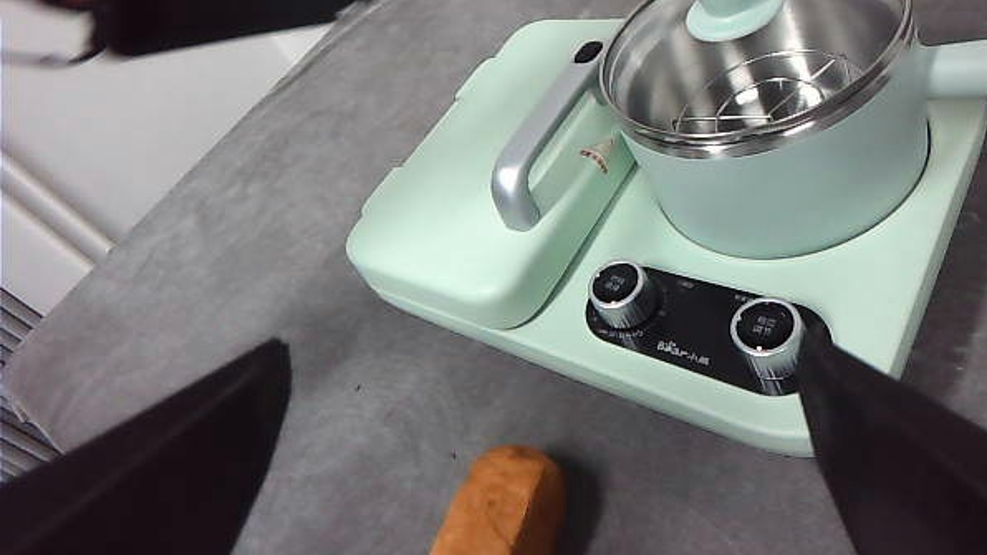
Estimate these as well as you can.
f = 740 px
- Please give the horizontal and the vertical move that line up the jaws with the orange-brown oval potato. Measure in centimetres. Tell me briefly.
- The move is 2.2 cm to the left and 22.2 cm down.
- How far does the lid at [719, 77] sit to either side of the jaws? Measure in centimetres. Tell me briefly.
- Approximately 9.8 cm to the right.
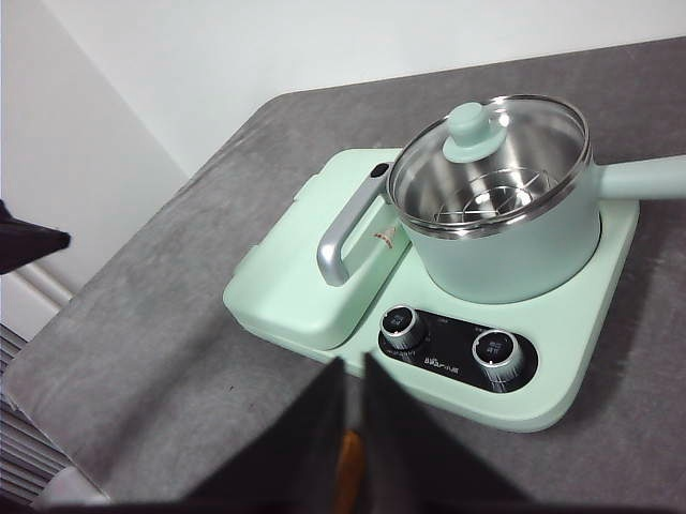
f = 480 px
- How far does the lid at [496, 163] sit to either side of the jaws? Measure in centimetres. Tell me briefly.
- Approximately 11.9 cm to the right.
